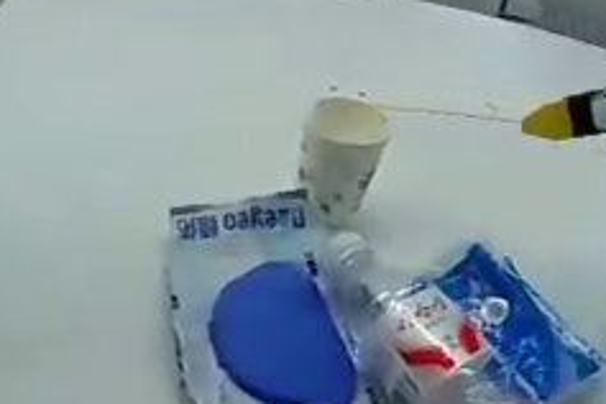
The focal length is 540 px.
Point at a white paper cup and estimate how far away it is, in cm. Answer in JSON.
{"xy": [343, 136], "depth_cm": 36.9}
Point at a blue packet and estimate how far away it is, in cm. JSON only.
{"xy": [538, 343], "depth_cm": 34.0}
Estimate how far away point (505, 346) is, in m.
0.345
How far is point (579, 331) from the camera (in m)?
0.393
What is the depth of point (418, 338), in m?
0.271
